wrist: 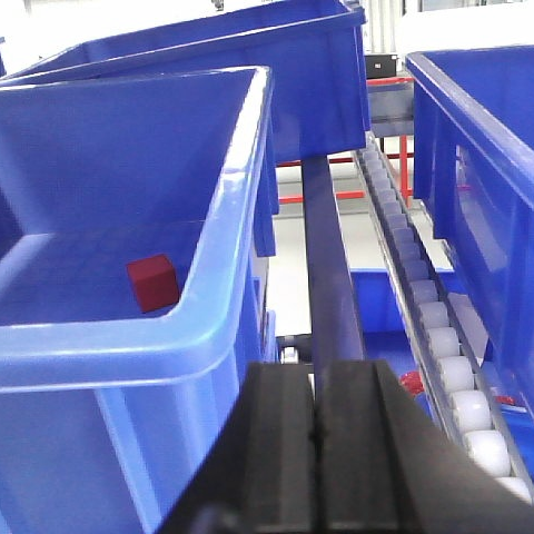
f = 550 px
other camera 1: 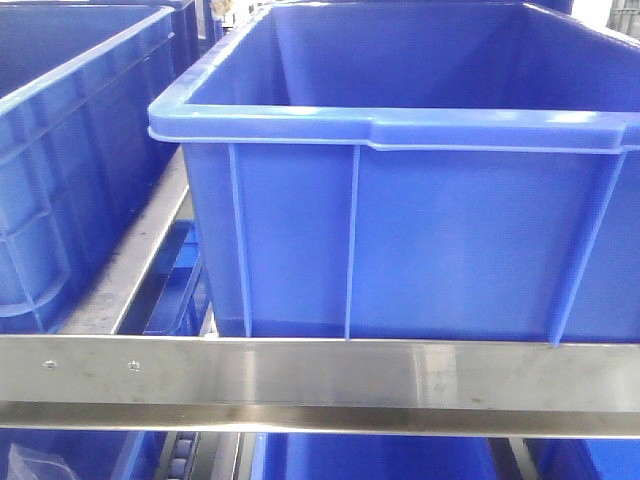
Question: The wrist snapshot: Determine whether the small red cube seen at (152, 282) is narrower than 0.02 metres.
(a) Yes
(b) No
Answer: (b)

